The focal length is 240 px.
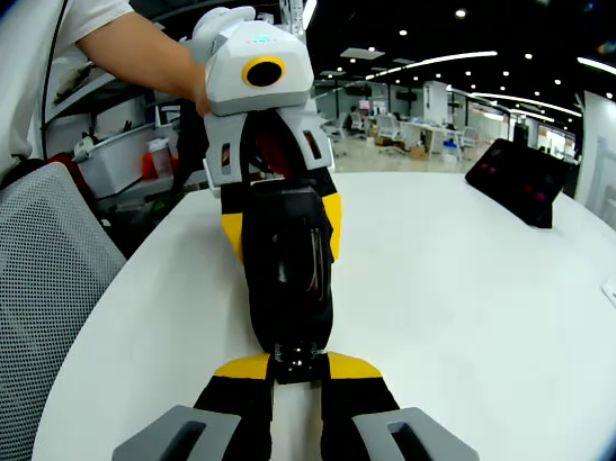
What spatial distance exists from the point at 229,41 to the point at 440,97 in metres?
6.123

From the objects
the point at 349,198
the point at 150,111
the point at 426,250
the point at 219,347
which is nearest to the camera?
the point at 219,347

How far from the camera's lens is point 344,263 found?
0.718 feet

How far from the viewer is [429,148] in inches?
150.14

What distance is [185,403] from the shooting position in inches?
3.88

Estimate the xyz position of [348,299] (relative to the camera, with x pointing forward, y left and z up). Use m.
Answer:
(0.178, -0.032, -0.054)

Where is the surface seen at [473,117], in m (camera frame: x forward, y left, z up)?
(4.113, -3.889, 2.648)

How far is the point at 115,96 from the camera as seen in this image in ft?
3.367

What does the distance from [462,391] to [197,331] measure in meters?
0.183

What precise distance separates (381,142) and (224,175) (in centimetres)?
488.3

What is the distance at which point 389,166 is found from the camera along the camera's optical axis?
329.1cm

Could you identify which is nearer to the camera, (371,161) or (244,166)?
(244,166)

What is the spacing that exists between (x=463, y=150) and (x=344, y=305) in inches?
203.07

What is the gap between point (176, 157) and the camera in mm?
1013

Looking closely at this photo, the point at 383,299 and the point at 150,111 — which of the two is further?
the point at 150,111

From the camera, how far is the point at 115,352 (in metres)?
0.120

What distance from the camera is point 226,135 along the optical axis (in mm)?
169

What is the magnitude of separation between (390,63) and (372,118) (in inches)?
60.11

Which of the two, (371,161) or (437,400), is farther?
(371,161)

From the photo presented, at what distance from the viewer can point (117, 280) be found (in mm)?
199

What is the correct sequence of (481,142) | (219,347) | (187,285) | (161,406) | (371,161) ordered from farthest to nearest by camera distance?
(481,142) → (371,161) → (187,285) → (219,347) → (161,406)

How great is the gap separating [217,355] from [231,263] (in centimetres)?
10.9

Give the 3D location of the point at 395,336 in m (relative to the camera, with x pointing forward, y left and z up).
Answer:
(0.142, -0.060, -0.071)
